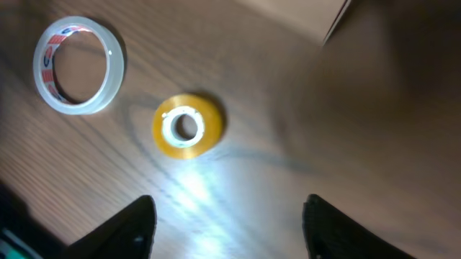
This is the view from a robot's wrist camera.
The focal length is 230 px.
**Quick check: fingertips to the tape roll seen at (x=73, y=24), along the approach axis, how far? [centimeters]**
Looks like 17.1 cm.

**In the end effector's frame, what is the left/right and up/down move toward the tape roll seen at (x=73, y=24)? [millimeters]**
Shift 151 mm to the left and 70 mm up.

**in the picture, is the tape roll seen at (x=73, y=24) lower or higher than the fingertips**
The tape roll seen at (x=73, y=24) is higher in the picture.

